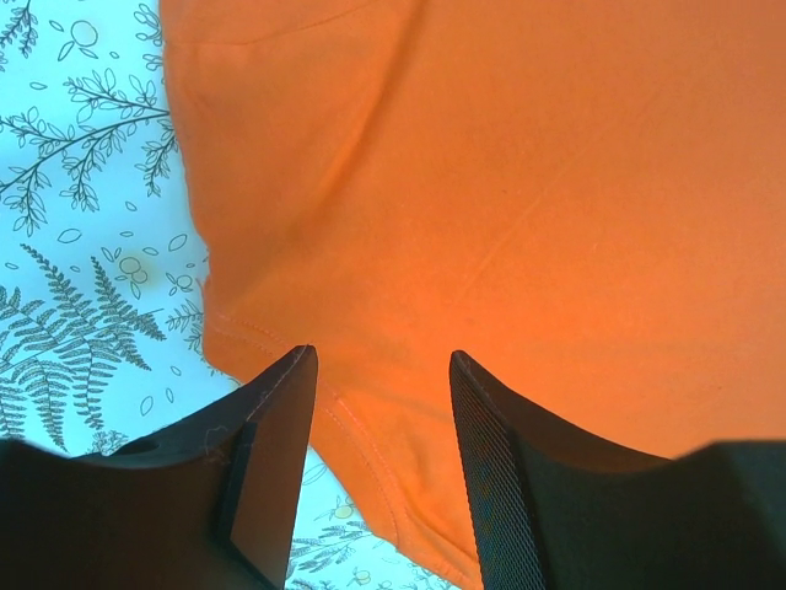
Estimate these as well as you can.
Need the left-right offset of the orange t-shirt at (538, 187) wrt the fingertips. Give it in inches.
right: 3.0
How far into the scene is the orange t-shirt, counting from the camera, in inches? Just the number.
9.3
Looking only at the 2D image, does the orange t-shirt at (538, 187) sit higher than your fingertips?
yes
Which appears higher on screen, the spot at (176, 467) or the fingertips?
the fingertips
